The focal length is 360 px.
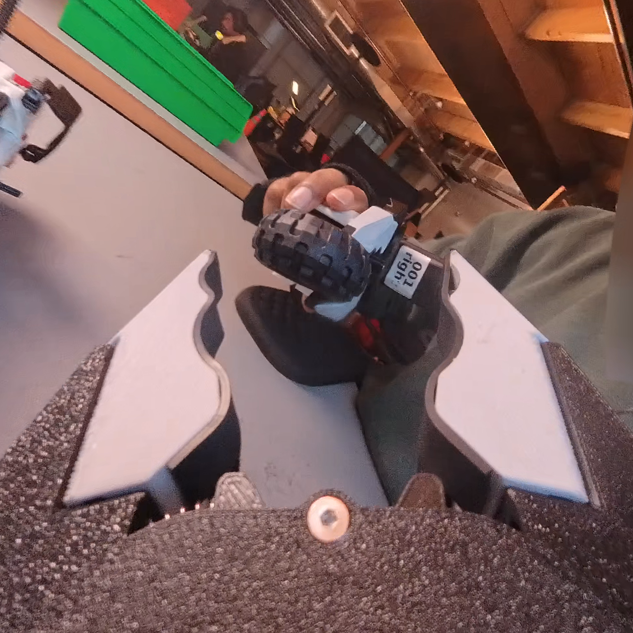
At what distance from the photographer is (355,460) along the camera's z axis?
31.3cm

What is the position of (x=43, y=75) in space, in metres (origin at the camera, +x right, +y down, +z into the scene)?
(-0.330, -0.296, 0.446)

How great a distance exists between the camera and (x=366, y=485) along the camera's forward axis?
29.8 cm

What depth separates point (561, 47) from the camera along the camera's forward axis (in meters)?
3.559

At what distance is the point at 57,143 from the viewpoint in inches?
7.81

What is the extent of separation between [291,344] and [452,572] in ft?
0.972

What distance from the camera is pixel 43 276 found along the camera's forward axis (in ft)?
0.746

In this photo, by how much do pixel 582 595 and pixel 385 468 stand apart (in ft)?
0.952

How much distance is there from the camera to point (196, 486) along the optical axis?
0.070 m

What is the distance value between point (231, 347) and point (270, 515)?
0.849 feet

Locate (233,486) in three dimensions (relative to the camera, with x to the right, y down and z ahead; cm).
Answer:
(-1.3, 2.7, 6.2)

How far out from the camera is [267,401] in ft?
0.950

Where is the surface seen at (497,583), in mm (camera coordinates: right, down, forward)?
(23, 34, 47)

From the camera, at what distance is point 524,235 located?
14.86 inches

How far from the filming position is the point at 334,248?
14.2cm
